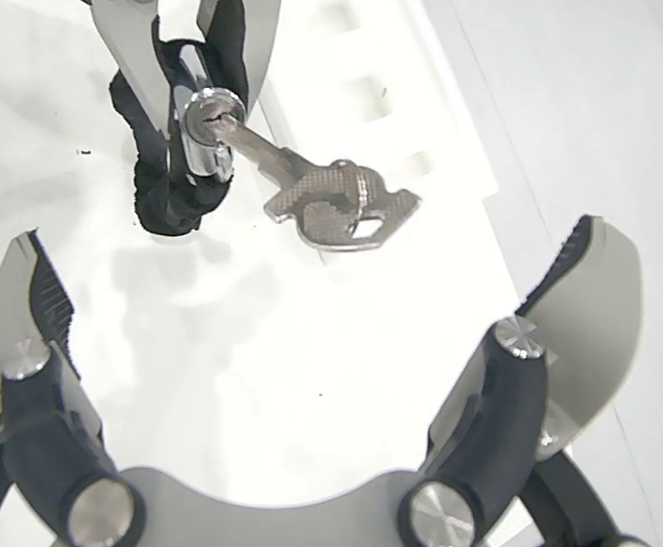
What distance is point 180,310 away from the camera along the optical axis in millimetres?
408

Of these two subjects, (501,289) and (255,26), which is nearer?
(255,26)

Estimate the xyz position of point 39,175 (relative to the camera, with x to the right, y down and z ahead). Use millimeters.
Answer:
(-259, -83, 362)

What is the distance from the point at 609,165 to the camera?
148.1cm

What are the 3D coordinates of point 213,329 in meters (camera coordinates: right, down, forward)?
(-0.112, 0.052, 0.419)

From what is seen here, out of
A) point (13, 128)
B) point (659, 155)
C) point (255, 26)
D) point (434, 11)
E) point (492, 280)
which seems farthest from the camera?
point (659, 155)

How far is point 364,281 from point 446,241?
110 mm

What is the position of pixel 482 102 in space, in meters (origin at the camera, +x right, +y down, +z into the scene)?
(0.439, -0.500, 1.302)

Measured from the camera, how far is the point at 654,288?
4.977 feet

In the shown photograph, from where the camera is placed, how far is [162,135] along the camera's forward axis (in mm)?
138

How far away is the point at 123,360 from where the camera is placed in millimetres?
390

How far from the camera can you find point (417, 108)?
469mm

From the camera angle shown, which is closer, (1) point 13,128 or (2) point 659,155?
(1) point 13,128

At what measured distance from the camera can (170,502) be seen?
0.208 feet

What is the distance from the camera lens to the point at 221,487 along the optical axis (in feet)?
1.375

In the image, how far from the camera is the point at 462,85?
128.0 centimetres

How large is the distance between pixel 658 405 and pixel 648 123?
94.3cm

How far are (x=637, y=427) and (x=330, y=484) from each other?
1.372m

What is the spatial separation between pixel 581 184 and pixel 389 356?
124.0cm

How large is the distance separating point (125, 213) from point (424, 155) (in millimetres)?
305

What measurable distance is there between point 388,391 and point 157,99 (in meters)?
0.405

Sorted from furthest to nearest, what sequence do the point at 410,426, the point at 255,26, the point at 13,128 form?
the point at 410,426, the point at 13,128, the point at 255,26

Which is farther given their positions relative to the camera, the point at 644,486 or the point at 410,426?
the point at 644,486
